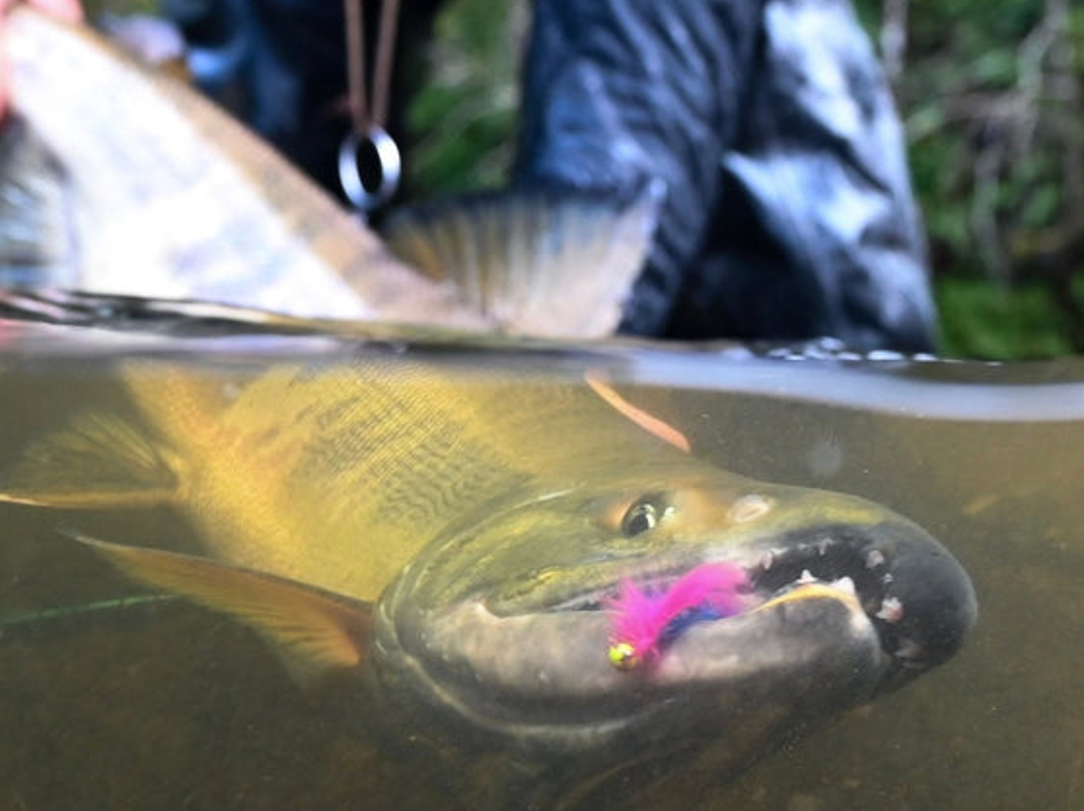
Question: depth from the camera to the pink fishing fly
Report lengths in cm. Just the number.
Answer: 49.3

